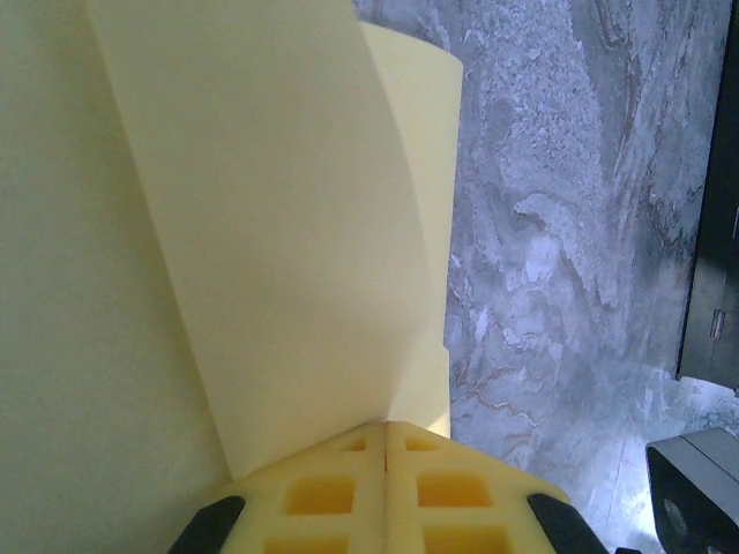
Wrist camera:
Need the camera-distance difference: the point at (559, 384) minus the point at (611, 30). 2.3 cm.
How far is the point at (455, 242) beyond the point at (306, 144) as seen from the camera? 3.8 cm.
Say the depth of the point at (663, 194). 23.9 cm.
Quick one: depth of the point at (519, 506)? 6.0 cm.
